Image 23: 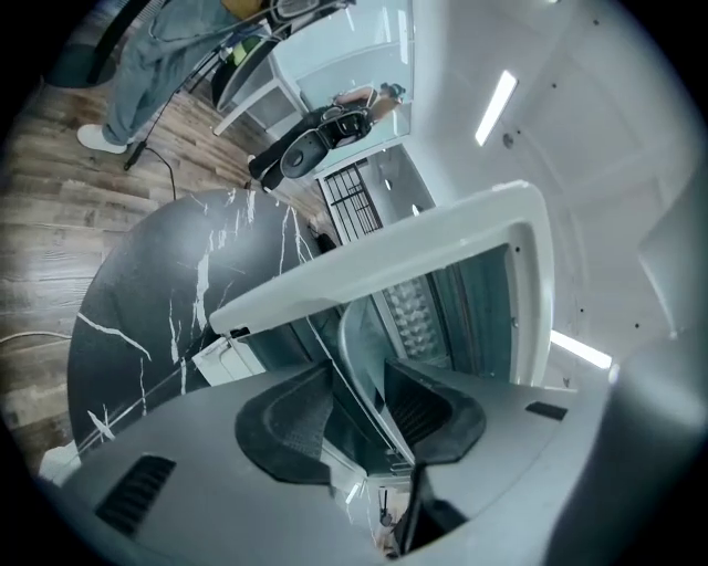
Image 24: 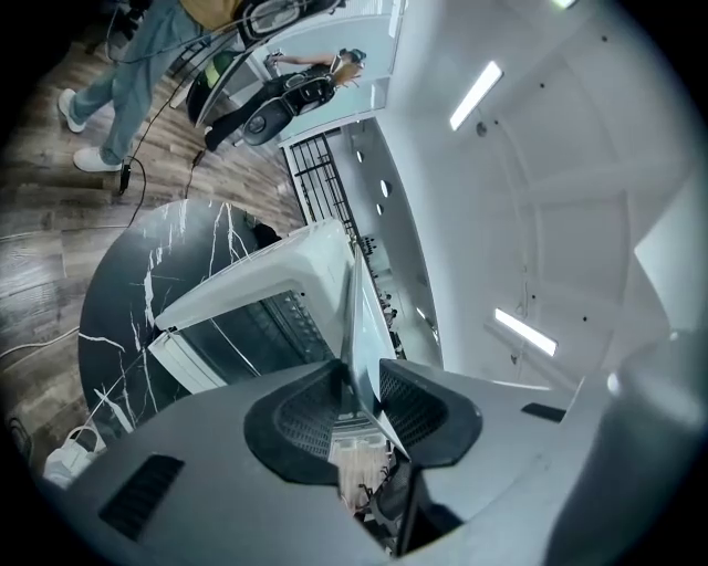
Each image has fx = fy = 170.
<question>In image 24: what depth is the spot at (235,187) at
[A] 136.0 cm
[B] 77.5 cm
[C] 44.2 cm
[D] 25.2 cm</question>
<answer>[A] 136.0 cm</answer>
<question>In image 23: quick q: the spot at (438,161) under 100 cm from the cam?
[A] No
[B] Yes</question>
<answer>[A] No</answer>
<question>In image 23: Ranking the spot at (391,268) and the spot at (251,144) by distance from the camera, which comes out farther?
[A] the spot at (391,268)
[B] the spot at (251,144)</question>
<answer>[B] the spot at (251,144)</answer>
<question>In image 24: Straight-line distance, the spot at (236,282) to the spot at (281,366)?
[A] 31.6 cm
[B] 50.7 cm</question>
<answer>[A] 31.6 cm</answer>
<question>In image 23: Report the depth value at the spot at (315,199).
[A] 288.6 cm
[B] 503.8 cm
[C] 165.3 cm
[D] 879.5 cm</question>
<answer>[A] 288.6 cm</answer>
